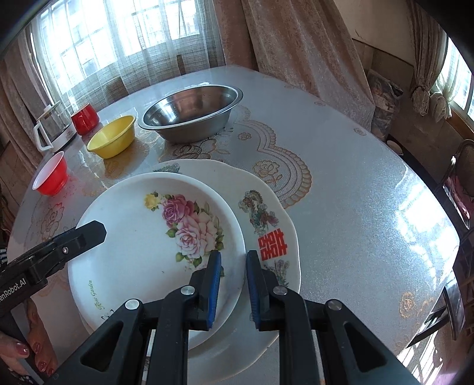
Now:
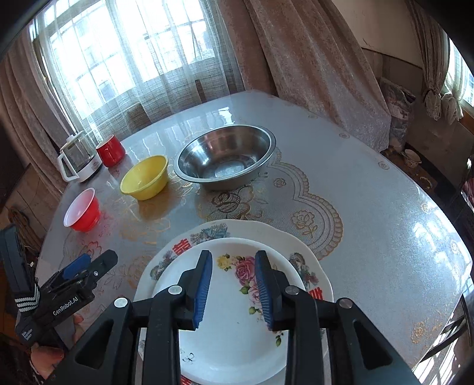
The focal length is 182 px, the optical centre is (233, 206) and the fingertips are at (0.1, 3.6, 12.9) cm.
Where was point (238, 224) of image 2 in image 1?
[192, 163]
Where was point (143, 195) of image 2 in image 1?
[108, 153]
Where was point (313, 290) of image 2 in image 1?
[272, 233]
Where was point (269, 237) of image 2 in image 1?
[225, 176]
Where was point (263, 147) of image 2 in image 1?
[229, 102]
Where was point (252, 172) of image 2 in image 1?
[213, 120]
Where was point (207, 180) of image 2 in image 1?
[167, 126]
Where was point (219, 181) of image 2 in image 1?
[178, 126]
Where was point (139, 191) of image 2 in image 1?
[104, 147]
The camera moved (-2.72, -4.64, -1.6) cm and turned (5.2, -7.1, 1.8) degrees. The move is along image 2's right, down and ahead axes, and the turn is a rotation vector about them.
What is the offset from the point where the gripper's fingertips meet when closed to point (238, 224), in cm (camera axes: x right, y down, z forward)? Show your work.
Same point in image 1: (192, 163)
Lens distortion: small
Without the rotation = (192, 163) rotated by (-5.2, 7.1, -1.8) degrees = (215, 182)
Parallax in y = 182 - 224 = -42 px
Pixels from centre = 182 - 206 = -24 px
Depth = (focal length * move down - pixels from centre * move ahead) / parallax = (182 * (-4.64) - (-24) * (-1.6)) / (-42) = (-844.48 - 38.4) / (-42) = -882.88 / (-42) = 21.0 cm
Right of the camera = (x - centre x) * depth / focal length = (238 - 233) * 21.0 / 182 = 0.6 cm
Down from the camera = (y - centre y) * depth / focal length = (224 - 206) * 21.0 / 182 = 2.1 cm
Offset = (right, down, depth) - fingertips = (0.6, 2.1, 21.0) - (0.1, 3.6, 12.9) = (0.5, -1.5, 8.1) cm
Between the fingers? no
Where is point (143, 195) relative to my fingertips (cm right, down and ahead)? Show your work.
Same point in image 1: (108, 153)
Lens distortion: too large to triangulate
Depth by eye ~ 31.9 cm
Right of the camera ~ -17.2 cm
Down from the camera ~ -2.0 cm
Offset = (right, down, depth) - fingertips = (-17.2, -2.0, 31.9) - (0.1, 3.6, 12.9) = (-17.3, -5.6, 19.0) cm
Between the fingers? no
